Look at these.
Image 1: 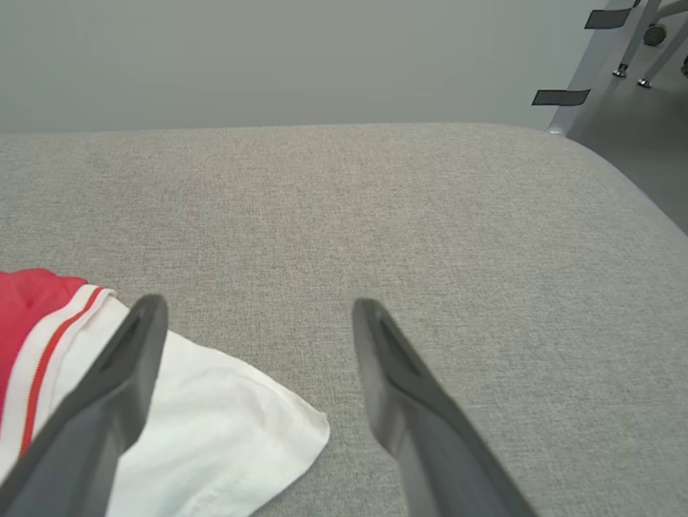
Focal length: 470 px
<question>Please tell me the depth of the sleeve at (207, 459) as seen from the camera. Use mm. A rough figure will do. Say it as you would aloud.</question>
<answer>One hundred sixty-eight millimetres.</answer>
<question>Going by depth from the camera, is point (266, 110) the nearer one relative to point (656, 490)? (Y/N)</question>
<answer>N.</answer>
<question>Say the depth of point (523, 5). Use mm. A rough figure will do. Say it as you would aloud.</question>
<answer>Five hundred fifty-two millimetres.</answer>
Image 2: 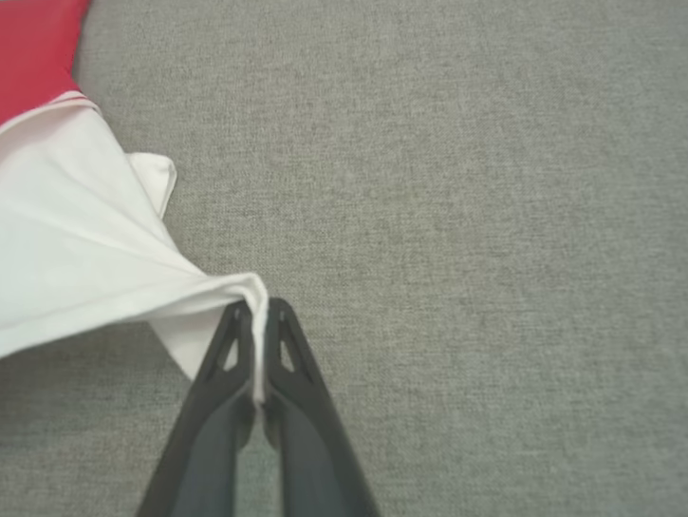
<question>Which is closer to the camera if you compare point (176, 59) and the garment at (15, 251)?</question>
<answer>The garment at (15, 251).</answer>
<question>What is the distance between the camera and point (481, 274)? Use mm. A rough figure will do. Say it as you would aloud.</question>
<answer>One hundred sixty-six millimetres.</answer>
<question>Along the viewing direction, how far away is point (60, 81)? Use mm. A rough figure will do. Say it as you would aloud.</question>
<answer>One hundred eighty-two millimetres.</answer>
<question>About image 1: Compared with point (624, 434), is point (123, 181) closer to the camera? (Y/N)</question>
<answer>N.</answer>
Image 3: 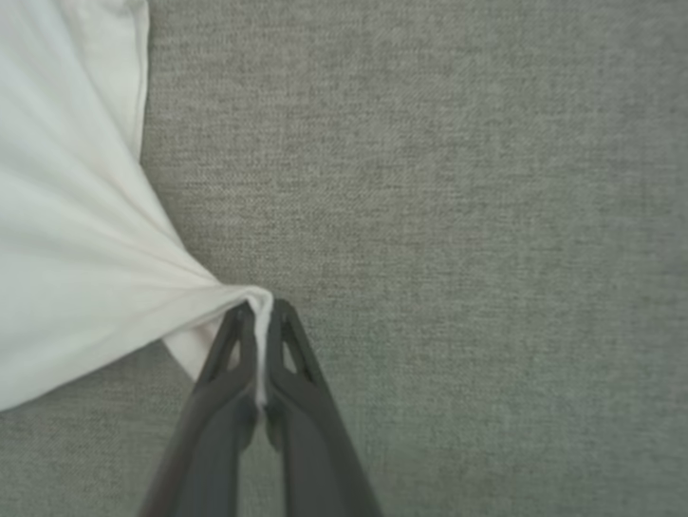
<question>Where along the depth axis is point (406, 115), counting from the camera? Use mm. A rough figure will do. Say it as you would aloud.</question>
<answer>One hundred twenty-six millimetres.</answer>
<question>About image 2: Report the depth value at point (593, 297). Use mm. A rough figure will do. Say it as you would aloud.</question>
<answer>One hundred sixty-six millimetres.</answer>
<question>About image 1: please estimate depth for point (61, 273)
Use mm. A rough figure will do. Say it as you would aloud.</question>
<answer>Two hundred twenty-three millimetres.</answer>
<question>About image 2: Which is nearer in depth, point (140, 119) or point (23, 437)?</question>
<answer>Point (23, 437).</answer>
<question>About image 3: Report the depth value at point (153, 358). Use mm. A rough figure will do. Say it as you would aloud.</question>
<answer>One hundred twenty-one millimetres.</answer>
